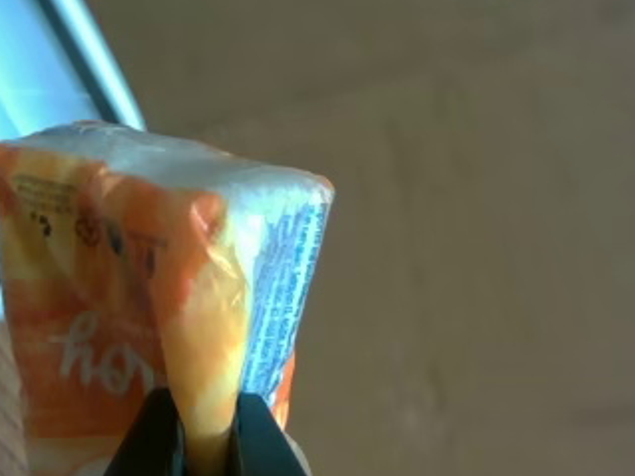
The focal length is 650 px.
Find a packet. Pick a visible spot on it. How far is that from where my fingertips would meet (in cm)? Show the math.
Where the fingertips would meet: at (222, 425), depth ≈ 9.5 cm
Packet: at (160, 232), depth ≈ 8.0 cm
Forward = object depth − fingertip depth = 8.0 − 9.5 = -1.5 cm
Right of the fingertips ≈ -0.8 cm
Down from the fingertips ≈ -2.9 cm
Straight-line distance = √(forward² + right² + down²) = √((-1.5)² + (-0.8)² + (-2.9)²) = 3.4 cm
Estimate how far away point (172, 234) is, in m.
0.08
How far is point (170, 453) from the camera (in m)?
0.07
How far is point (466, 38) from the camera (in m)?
0.18
